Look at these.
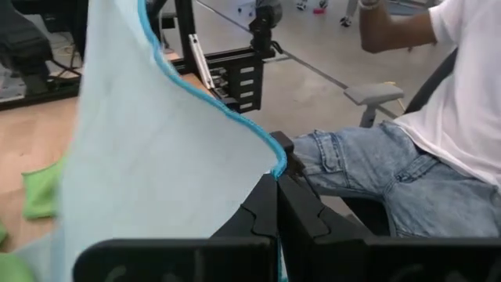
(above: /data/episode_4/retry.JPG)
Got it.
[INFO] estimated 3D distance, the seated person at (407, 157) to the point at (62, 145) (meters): 0.832
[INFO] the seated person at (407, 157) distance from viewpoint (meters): 0.710
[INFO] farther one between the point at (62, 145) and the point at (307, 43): point at (307, 43)
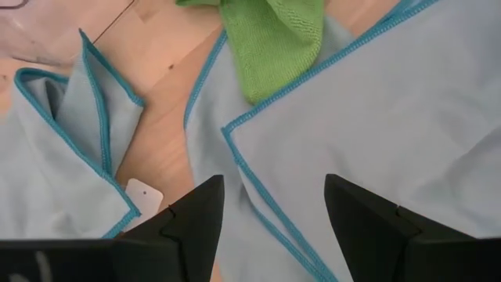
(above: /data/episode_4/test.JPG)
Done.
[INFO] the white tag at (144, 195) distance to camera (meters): 0.224
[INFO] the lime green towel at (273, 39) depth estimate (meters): 0.199
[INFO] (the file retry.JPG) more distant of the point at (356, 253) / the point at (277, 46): point at (277, 46)
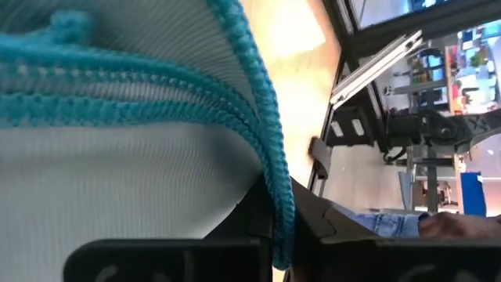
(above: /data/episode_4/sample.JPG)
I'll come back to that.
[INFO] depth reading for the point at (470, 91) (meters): 3.695
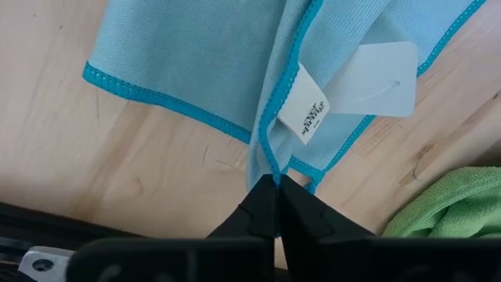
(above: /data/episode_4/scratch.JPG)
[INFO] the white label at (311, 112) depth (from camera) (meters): 0.118
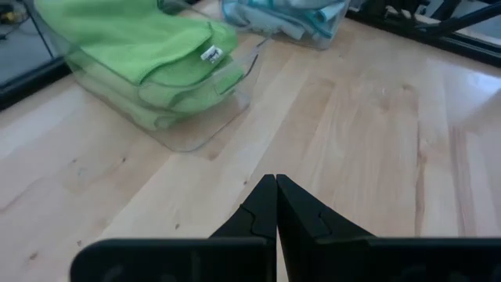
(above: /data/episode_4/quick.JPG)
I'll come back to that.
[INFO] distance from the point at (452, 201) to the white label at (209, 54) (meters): 0.343
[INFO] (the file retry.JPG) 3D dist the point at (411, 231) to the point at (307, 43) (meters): 3.334
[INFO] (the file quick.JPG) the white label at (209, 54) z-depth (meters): 0.308
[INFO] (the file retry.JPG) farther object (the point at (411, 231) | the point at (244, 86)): point at (244, 86)
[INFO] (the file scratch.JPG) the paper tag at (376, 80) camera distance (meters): 0.115
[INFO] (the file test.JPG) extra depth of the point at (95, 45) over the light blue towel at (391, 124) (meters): 0.030
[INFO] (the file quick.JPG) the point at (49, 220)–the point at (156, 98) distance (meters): 0.147
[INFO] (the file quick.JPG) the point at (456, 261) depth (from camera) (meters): 0.036
